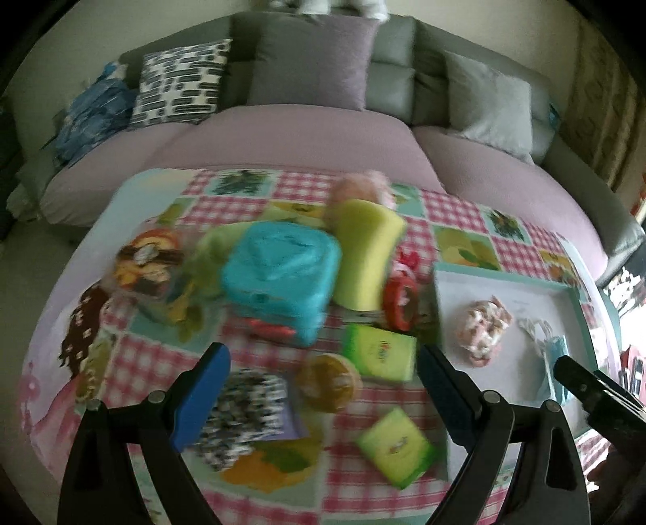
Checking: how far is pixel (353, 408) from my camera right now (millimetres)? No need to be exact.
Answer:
around 194 millimeters
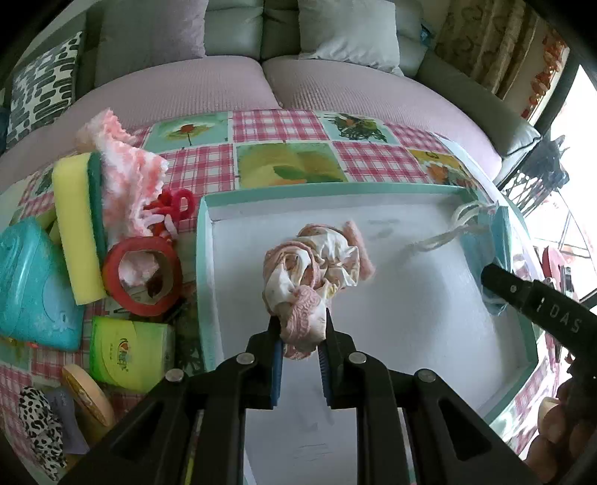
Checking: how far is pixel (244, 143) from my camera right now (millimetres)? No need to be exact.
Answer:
around 238 millimeters
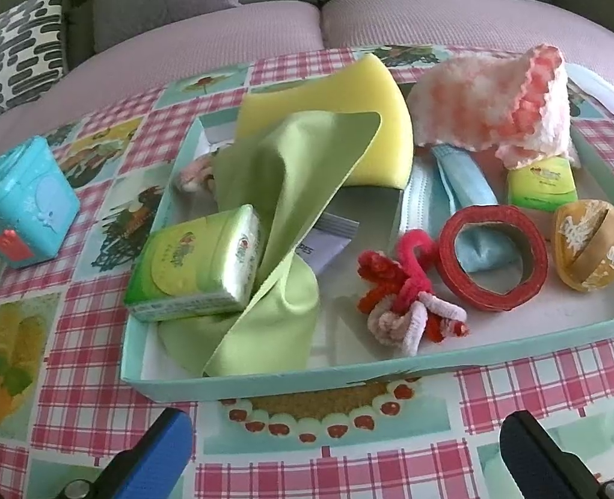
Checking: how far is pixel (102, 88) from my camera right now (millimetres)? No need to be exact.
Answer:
around 556 millimeters
